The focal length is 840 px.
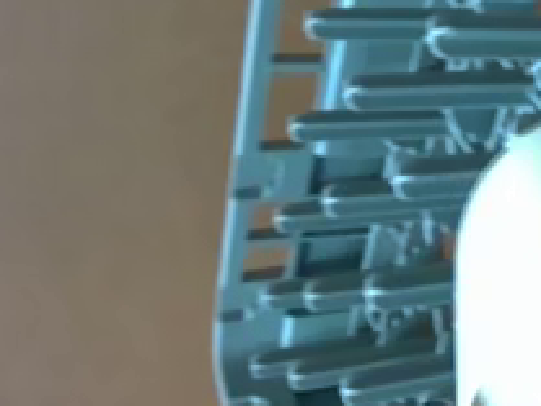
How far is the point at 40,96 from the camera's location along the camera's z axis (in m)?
0.495

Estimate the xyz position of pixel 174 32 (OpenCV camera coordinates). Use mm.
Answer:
(-50, -95, 485)

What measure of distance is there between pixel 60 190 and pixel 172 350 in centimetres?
17.0

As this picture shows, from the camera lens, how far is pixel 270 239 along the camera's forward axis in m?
0.499

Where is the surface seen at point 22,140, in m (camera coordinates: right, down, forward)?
(-0.131, -0.036, 0.510)

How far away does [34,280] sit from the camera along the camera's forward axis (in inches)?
22.76

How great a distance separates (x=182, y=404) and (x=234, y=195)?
0.913 feet

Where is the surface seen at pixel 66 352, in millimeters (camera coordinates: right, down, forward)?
(-130, 100, 626)

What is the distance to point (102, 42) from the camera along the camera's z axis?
1.576 feet

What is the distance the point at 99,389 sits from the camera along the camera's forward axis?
66.1cm

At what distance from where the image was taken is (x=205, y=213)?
1.890ft

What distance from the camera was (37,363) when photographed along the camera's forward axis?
0.627 metres

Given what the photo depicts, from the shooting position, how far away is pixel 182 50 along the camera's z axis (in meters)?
0.494

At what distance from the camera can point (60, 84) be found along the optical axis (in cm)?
49.2
